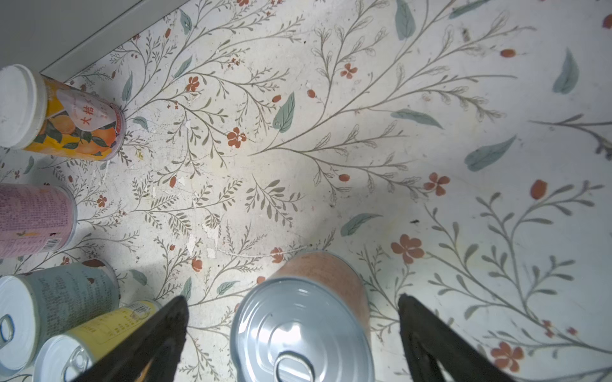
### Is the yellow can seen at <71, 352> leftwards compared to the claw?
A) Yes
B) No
A

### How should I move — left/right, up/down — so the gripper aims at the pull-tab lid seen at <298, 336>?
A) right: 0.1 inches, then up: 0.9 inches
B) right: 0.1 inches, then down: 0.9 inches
B

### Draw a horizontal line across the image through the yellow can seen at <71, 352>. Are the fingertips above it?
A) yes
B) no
A

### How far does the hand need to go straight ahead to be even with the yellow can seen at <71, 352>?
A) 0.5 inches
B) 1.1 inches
B

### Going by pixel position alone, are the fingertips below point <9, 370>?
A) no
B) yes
A

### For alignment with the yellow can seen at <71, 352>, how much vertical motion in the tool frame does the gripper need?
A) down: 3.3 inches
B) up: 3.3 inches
A

